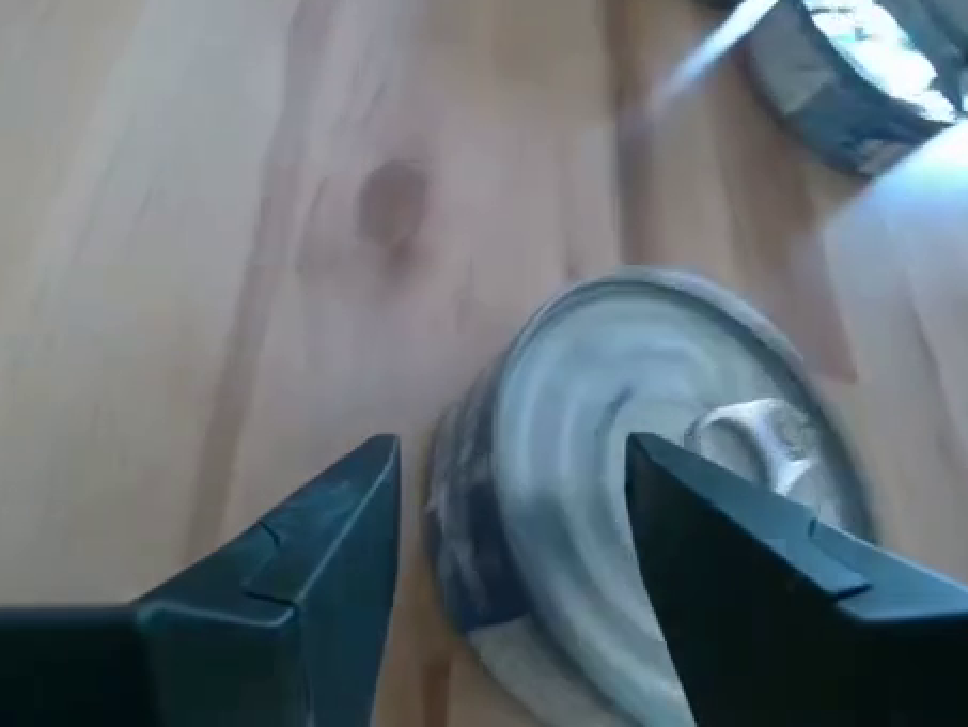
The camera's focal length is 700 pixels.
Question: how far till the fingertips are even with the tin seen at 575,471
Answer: That'd be 0.007 m.

